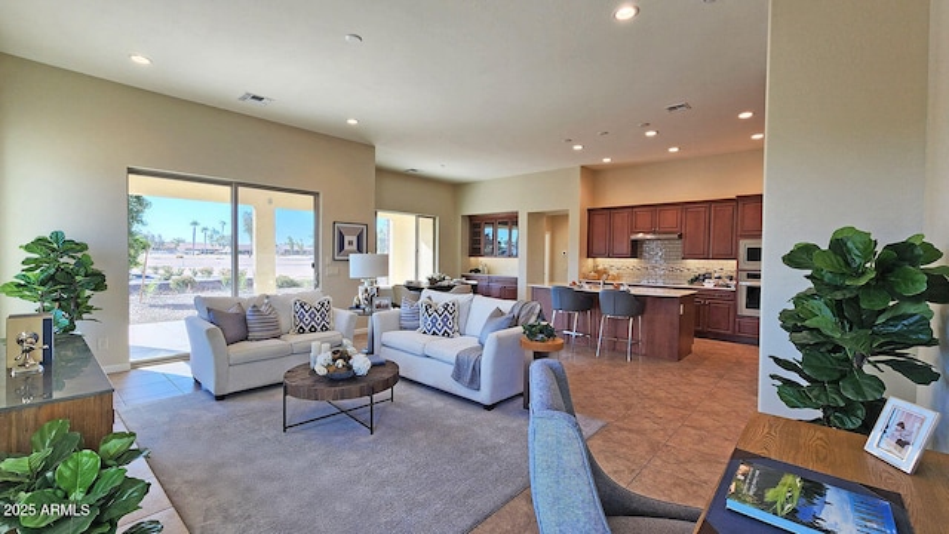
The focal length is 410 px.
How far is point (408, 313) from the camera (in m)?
4.71
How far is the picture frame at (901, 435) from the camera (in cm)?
124.3
